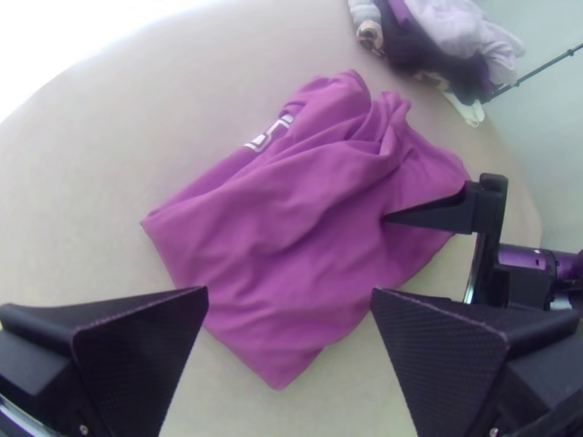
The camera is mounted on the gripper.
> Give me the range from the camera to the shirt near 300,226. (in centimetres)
Approximately 20.2 cm.
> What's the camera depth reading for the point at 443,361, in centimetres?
Approximately 5.8 cm.
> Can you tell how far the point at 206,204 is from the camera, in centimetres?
Approximately 18.5 cm.
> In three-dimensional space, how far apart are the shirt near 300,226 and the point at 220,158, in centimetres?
Approximately 8.9 cm.
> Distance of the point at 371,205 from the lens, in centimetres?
Approximately 23.1 cm.
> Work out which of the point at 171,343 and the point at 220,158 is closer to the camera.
The point at 171,343.
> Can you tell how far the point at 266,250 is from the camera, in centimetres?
Approximately 19.5 cm.
